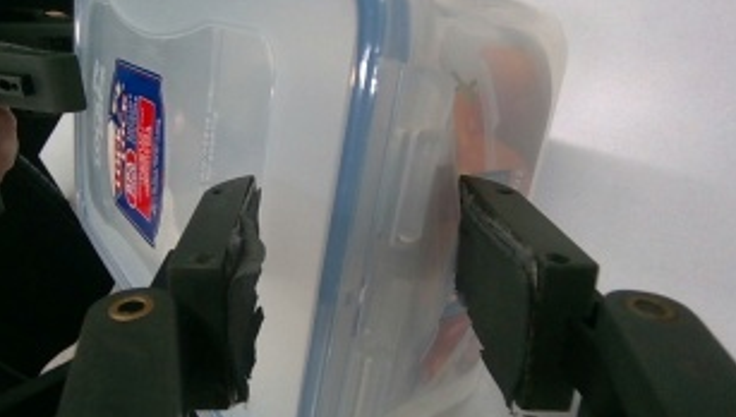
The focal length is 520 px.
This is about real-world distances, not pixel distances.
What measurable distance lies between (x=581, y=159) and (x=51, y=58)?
196 millimetres

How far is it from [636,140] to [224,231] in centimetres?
13.4

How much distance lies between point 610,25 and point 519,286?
139 mm

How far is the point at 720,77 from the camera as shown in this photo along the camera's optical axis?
154mm

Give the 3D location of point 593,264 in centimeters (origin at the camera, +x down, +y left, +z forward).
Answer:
(0.7, -2.9, 7.2)

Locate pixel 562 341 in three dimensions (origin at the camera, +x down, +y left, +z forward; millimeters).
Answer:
(18, -26, 74)

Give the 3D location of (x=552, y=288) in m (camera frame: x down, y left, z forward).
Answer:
(0.010, -0.024, 0.072)

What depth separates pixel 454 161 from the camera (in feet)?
0.323

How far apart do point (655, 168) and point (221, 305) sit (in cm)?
13.5

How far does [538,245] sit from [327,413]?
0.048 m

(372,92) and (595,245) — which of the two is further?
(595,245)

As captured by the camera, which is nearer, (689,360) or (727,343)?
(689,360)

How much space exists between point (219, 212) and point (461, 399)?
11.2 centimetres

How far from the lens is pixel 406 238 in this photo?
0.092 m

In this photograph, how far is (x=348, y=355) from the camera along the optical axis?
0.092 meters

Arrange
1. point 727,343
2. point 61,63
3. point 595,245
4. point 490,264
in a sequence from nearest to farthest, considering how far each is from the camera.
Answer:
point 490,264, point 727,343, point 595,245, point 61,63

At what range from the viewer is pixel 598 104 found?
0.565 feet

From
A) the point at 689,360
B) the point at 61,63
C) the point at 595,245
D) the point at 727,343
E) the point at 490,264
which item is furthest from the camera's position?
the point at 61,63

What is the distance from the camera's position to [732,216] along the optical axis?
143 millimetres

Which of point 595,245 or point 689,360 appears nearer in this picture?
point 689,360

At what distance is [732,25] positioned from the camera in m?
0.157

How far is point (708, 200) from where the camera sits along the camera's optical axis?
0.147m

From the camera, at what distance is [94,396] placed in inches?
1.99
